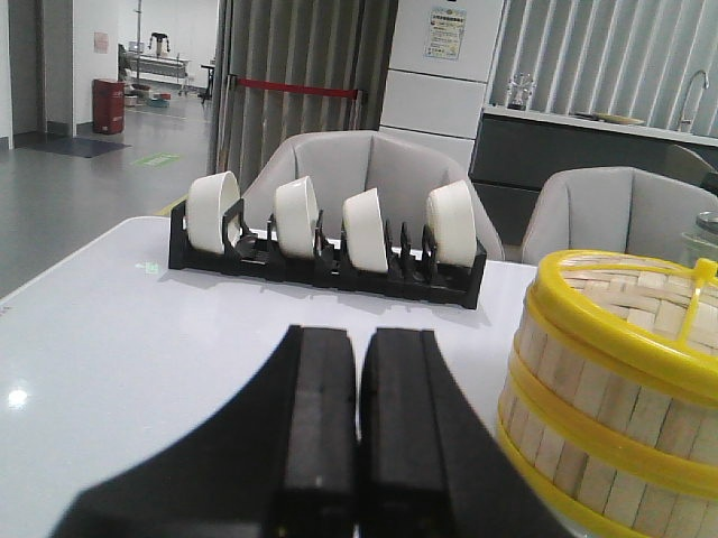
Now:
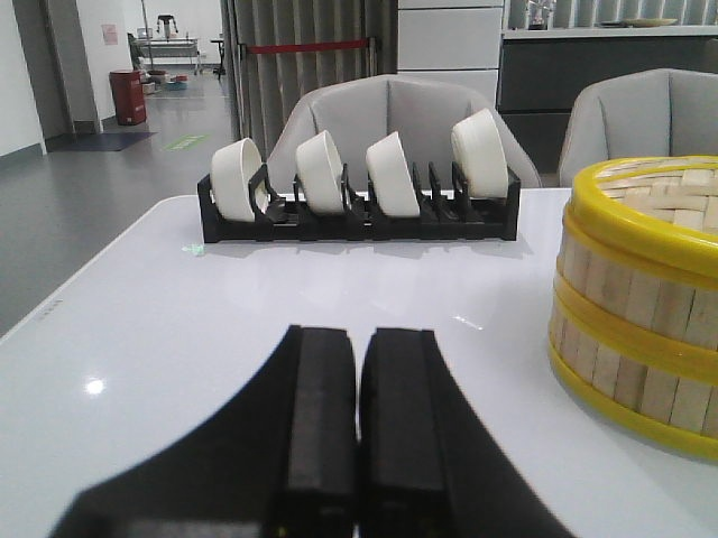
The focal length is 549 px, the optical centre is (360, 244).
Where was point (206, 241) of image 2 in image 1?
[171, 267]
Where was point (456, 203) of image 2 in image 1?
[422, 265]
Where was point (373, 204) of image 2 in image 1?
[343, 254]
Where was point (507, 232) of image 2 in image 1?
[468, 301]
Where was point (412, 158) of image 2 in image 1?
[386, 215]
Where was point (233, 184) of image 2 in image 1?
[208, 214]
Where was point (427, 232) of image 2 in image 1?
[392, 289]
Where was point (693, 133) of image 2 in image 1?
[649, 233]
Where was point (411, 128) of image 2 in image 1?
[388, 186]
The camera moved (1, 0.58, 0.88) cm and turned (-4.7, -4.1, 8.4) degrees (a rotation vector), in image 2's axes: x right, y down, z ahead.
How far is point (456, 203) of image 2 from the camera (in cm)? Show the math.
Match in image 1: (422, 265)
Lens distortion: small
Corrected for the turn = (422, 265) rotated by (4.7, 4.1, -8.4) degrees = (461, 208)
Shift in x = 461 - 456 = 5 px, too small to triangulate
Estimated depth: about 76.8 cm
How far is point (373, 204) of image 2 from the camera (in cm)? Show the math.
Match in image 1: (343, 254)
Lens distortion: small
Corrected for the turn = (343, 254) rotated by (4.7, 4.1, -8.4) degrees = (381, 209)
Shift in x = 381 - 373 = 8 px, too small to triangulate
Estimated depth: about 70.7 cm
